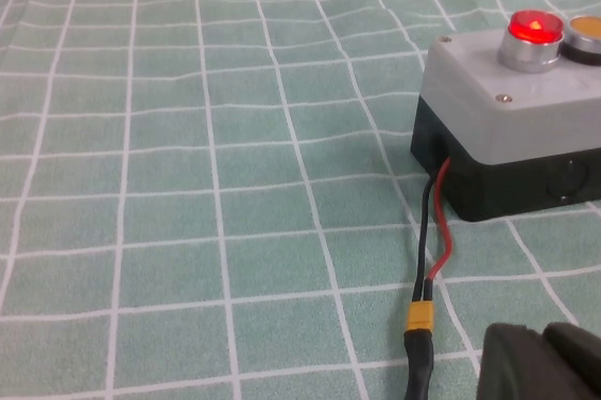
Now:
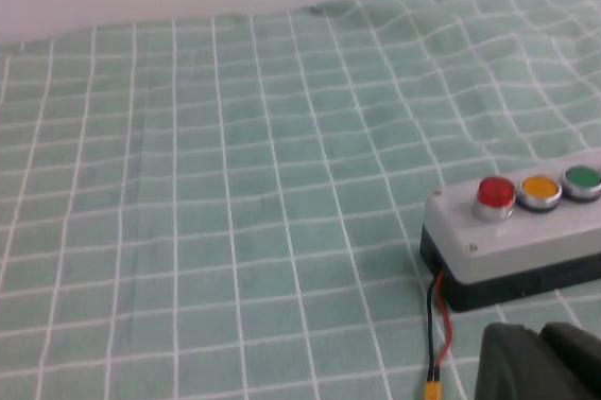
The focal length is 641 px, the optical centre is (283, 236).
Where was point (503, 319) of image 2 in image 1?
[514, 235]
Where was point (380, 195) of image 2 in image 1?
[341, 84]
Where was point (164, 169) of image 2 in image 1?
[45, 41]
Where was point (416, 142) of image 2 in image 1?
[390, 30]
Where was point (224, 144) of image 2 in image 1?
[135, 23]
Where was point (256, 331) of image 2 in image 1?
[145, 232]
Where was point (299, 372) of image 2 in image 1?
[205, 289]
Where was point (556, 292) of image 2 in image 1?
[590, 203]
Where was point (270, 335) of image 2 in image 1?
[165, 239]
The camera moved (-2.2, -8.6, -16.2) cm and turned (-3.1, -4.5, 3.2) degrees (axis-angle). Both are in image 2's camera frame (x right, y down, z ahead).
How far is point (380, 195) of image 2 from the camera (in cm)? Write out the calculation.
Same point in image 1: (341, 84)
Lens distortion: small
Without the rotation = (341, 84) rotated by (3.1, 4.5, -3.2) degrees = (384, 41)
Shift in y = 41 - 195 = -154 px
Pixels from centre = 41 - 236 = -195 px
Depth = (focal length × move down - pixels from centre × move ahead) / shift = (641 × (-8.6) - (-195) × (-16.2)) / (-154) = (-5512.6 - 3159) / (-154) = -8671.6 / (-154) = 56.3 cm
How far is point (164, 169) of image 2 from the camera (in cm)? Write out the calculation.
Same point in image 1: (45, 41)
Lens distortion: small
Without the rotation = (45, 41) rotated by (3.1, 4.5, -3.2) degrees = (86, 20)
Shift in y = 20 - 169 = -149 px
Pixels from centre = 20 - 236 = -216 px
Depth = (focal length × move down - pixels from centre × move ahead) / shift = (641 × (-8.6) - (-216) × (-16.2)) / (-149) = (-5512.6 - 3499.2) / (-149) = -9011.8 / (-149) = 60.5 cm
